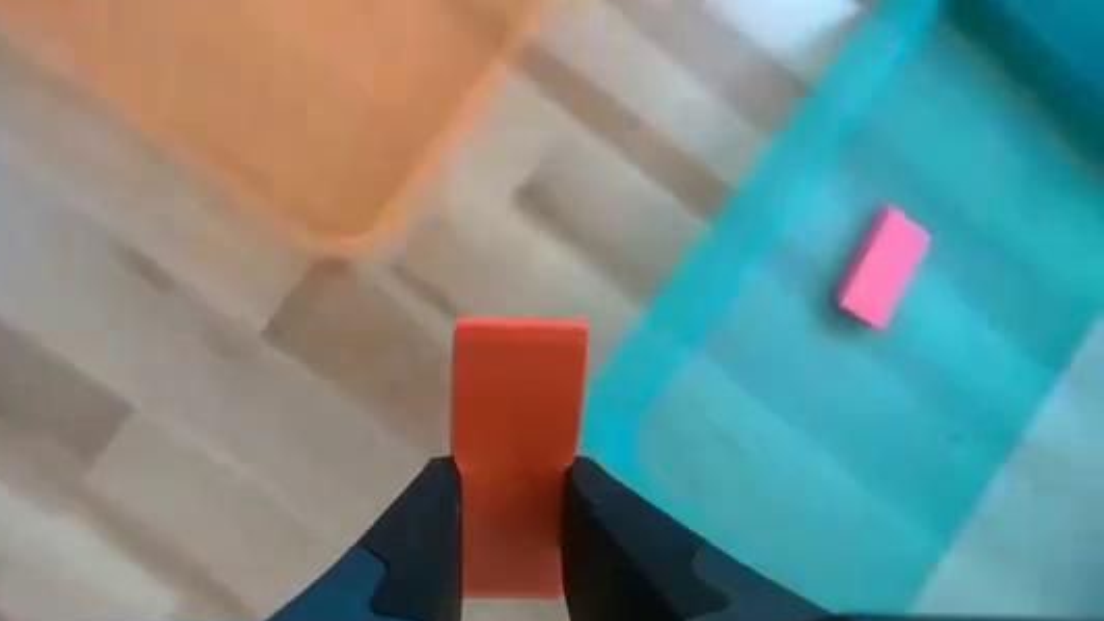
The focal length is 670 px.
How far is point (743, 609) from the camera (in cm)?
6.1
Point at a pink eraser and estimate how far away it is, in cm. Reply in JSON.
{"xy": [882, 268], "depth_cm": 26.8}
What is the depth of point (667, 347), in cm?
26.0
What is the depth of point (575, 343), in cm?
9.8
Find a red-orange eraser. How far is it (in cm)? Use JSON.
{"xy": [517, 403], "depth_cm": 10.0}
